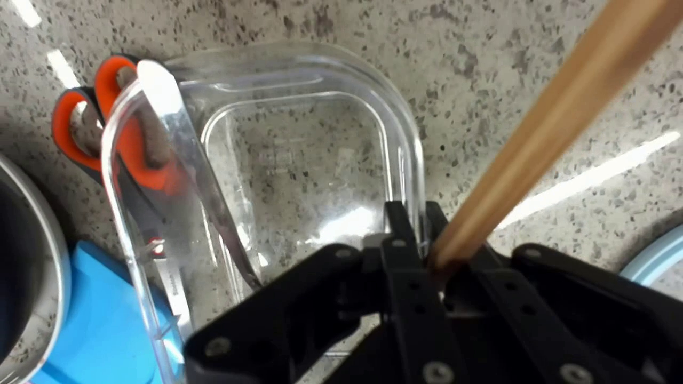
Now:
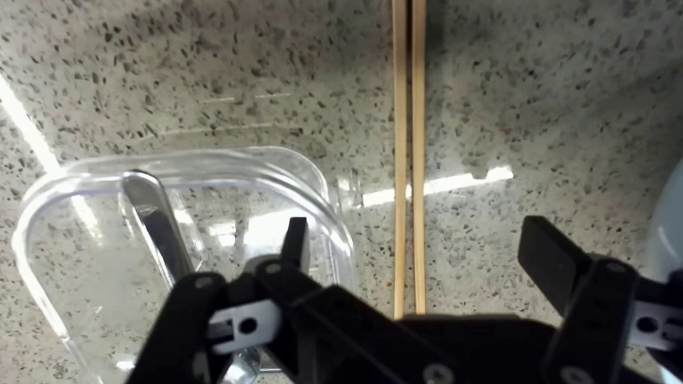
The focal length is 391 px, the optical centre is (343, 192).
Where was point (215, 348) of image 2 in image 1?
on the gripper
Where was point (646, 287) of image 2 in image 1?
on the gripper
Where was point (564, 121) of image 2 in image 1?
out of view
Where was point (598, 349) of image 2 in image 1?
on the gripper
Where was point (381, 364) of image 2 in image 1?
on the gripper
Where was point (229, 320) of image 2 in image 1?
on the gripper
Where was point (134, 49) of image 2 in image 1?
out of view
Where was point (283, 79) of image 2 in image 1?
out of view
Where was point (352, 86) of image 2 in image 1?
out of view
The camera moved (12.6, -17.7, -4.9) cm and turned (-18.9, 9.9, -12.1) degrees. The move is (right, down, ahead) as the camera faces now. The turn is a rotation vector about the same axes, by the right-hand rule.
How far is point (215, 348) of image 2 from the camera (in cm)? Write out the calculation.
Match in image 1: it moves with the camera, so can't triangulate
Depth ~ 10.7 cm
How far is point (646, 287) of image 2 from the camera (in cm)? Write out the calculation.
Match in image 1: it moves with the camera, so can't triangulate
Depth ~ 11.5 cm
